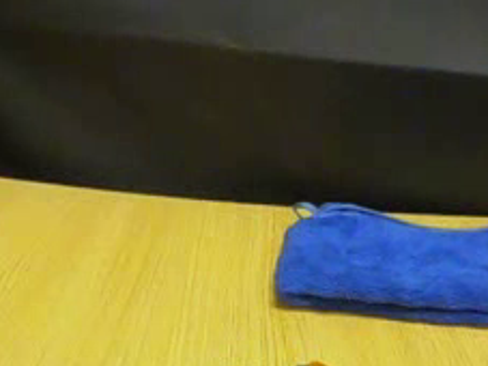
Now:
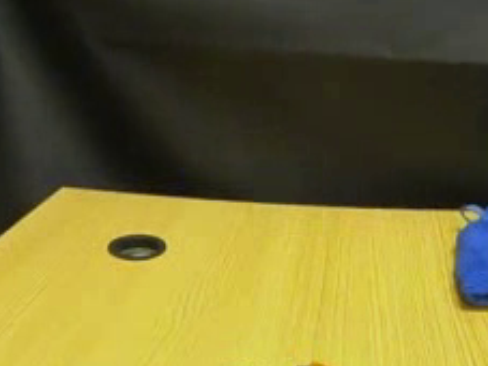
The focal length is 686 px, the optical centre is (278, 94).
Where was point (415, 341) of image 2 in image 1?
[222, 339]
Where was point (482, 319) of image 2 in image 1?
[295, 320]
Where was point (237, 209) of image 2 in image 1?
[68, 194]
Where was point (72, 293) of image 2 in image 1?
out of view
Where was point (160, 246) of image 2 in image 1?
out of view
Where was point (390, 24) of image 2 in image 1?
[230, 14]
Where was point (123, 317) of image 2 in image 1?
out of view
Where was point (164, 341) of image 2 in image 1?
out of view
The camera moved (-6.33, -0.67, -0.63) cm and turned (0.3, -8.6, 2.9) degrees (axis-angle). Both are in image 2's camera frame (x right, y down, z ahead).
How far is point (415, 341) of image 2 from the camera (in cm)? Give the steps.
Match in image 1: (222, 339)
Lens distortion: too large to triangulate
Estimated depth ≈ 44.9 cm
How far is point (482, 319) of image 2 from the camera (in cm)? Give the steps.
Match in image 1: (295, 320)
Lens distortion: too large to triangulate
Estimated depth ≈ 48.0 cm
